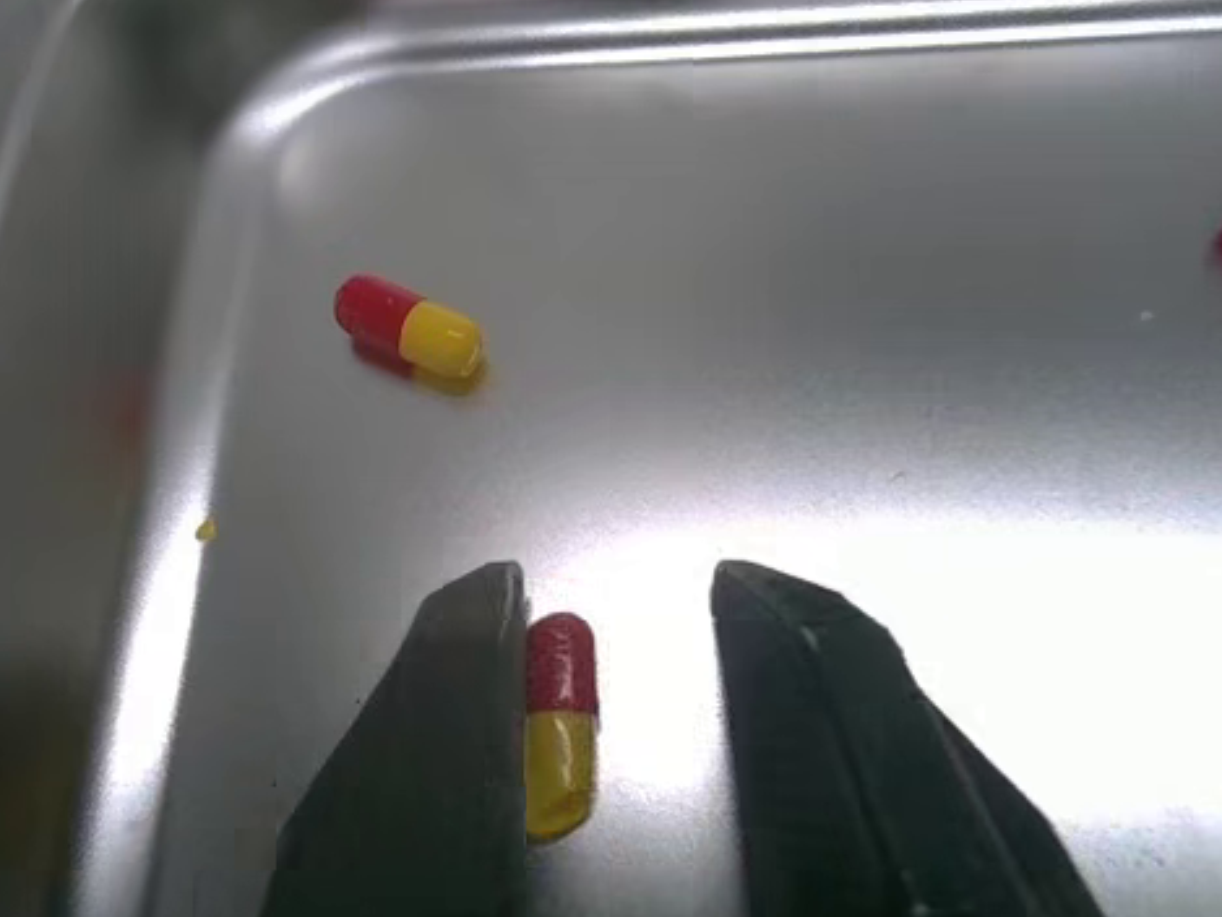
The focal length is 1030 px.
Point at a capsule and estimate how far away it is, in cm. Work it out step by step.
Pixel: (389, 319)
Edges: (337, 298), (480, 363)
Span in the image = √((480 - 337)² + (363 - 298)²) = 157 px
Physical span ≈ 1.9 cm
Distance from the camera = focal length × physical span / span in the image = 1030 × 1.9 / 157 = 12.5 cm
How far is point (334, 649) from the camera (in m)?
0.106
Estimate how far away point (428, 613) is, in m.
0.083
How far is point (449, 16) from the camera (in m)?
0.135
